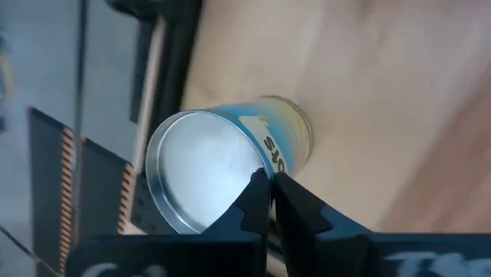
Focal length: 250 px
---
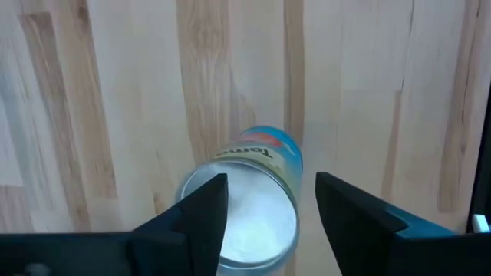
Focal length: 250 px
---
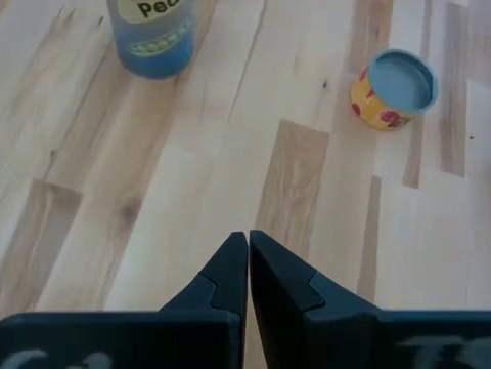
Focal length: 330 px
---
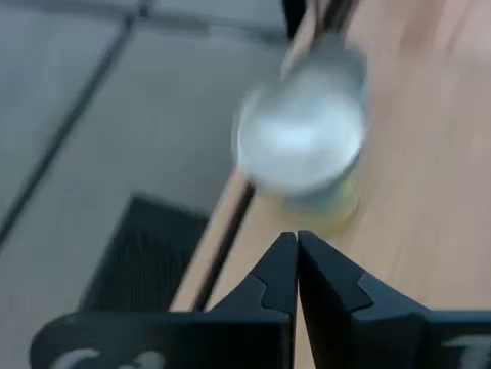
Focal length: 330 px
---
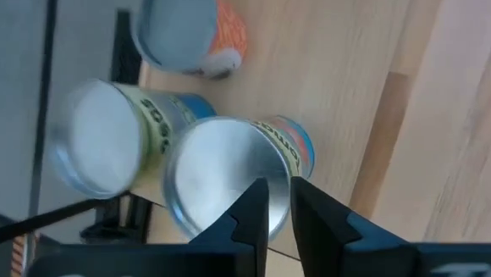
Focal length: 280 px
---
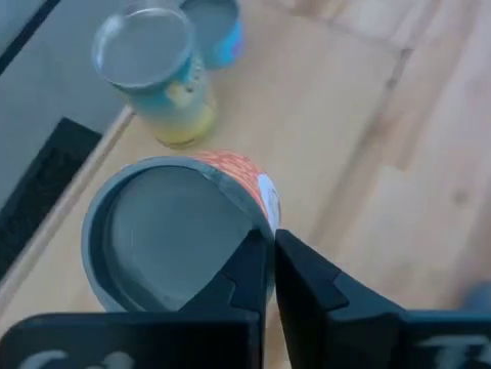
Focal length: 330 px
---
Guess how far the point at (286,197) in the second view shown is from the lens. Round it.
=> 0.12 metres
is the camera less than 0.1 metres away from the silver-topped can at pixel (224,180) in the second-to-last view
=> no
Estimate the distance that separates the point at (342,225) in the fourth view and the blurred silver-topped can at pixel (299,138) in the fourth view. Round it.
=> 0.10 metres
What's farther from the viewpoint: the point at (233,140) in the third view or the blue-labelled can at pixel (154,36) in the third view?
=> the point at (233,140) in the third view
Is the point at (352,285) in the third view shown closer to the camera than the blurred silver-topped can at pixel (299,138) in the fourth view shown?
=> no
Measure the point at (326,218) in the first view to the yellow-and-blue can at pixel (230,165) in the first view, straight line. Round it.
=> 0.06 metres
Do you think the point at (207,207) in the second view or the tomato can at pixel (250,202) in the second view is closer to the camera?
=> the point at (207,207) in the second view
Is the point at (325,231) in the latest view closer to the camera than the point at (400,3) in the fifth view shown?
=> no
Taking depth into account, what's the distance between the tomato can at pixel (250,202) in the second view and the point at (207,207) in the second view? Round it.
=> 0.05 metres
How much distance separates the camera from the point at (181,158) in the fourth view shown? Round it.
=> 1.36 metres
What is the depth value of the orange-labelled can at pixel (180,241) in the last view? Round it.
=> 0.12 metres
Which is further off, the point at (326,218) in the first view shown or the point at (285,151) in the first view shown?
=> the point at (285,151) in the first view shown
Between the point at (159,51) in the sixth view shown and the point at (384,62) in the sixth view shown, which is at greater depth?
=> the point at (384,62) in the sixth view shown
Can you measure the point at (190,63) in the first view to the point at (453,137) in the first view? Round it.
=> 0.20 metres
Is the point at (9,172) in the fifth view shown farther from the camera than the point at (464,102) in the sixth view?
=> yes
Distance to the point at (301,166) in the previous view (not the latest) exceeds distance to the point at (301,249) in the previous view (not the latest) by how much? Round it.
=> 0.07 metres
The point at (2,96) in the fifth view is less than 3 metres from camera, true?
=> yes
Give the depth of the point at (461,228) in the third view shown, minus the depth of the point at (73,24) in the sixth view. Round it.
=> -1.19 metres
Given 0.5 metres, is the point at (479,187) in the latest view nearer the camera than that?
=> yes
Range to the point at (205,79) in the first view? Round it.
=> 0.22 metres
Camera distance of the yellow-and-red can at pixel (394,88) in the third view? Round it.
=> 0.30 metres
